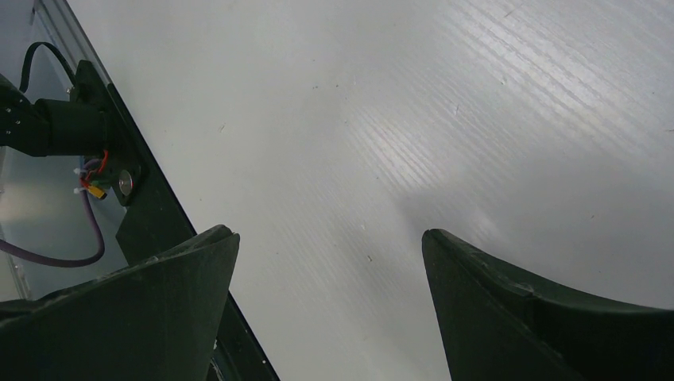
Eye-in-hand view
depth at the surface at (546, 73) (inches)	6.5
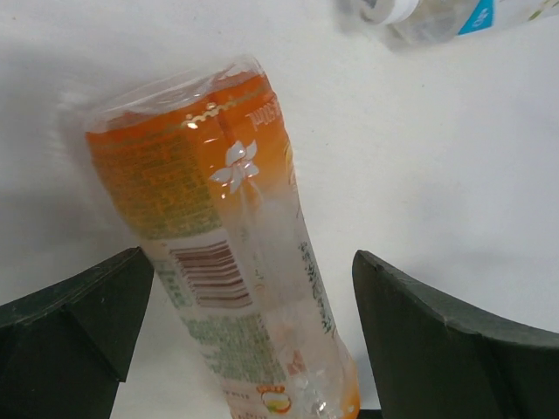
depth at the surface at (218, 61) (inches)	6.9
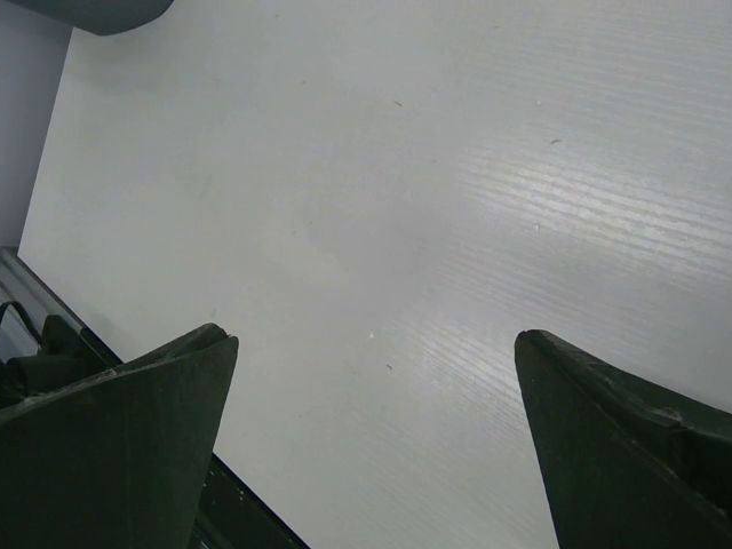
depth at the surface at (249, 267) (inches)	15.5
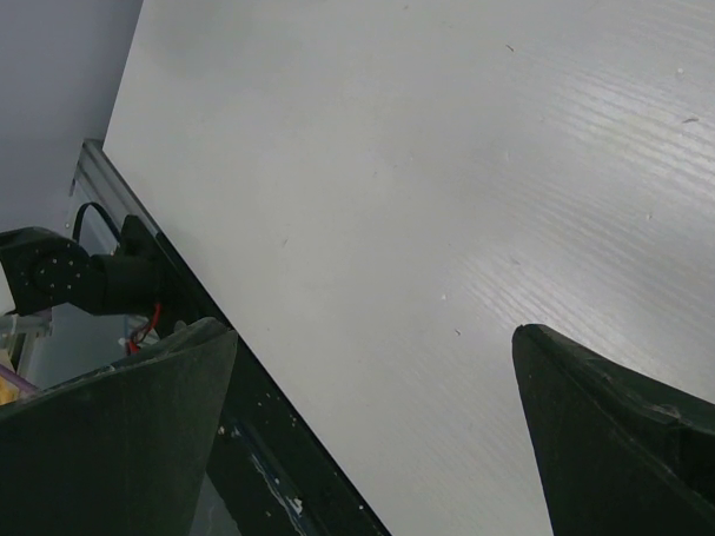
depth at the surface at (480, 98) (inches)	11.9
